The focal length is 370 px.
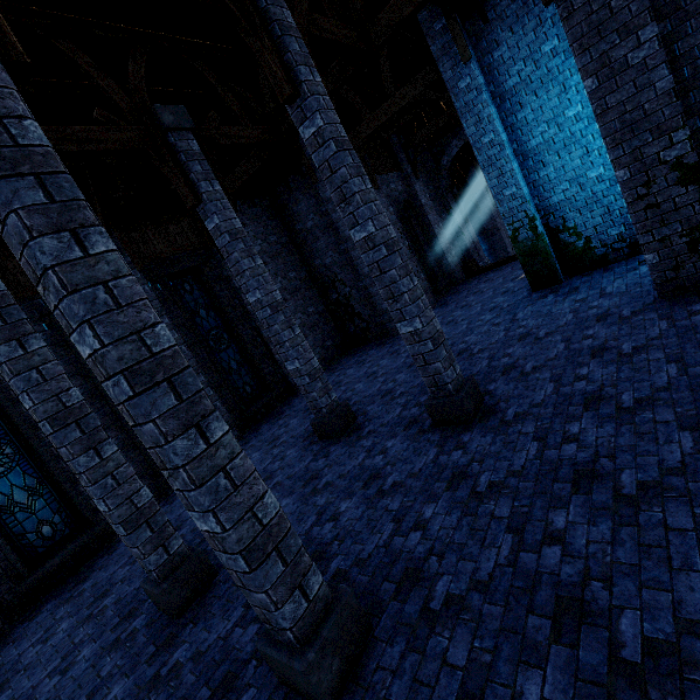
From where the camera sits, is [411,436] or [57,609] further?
[57,609]

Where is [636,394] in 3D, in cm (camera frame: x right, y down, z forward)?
(365, 56, 475)

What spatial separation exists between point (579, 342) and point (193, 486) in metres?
6.68

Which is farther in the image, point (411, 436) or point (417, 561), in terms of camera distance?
point (411, 436)

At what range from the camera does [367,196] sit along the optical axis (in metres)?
5.50

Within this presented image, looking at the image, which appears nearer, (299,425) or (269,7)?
(269,7)

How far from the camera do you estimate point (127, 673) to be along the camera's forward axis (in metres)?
4.67

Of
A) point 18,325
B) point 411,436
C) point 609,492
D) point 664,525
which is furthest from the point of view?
point 411,436

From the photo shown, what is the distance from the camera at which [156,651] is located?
478 centimetres

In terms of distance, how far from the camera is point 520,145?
967cm

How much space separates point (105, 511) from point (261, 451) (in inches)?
191

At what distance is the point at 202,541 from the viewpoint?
682cm

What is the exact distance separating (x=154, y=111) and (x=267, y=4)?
307 cm

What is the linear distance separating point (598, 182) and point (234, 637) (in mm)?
11603

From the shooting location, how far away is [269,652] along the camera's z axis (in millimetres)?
3289

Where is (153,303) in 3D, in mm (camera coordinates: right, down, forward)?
(-5574, -1341, 10645)

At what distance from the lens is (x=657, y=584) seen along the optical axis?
2.77 meters

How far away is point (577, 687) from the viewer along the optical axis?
2.48 meters

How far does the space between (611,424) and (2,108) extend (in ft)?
20.8

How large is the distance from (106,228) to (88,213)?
9.02 meters

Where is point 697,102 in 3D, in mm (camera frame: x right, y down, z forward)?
(5426, -3877, 5717)

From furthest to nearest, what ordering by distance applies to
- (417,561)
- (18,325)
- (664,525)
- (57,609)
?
(57,609) → (18,325) → (417,561) → (664,525)

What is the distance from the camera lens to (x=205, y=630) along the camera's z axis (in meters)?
4.69
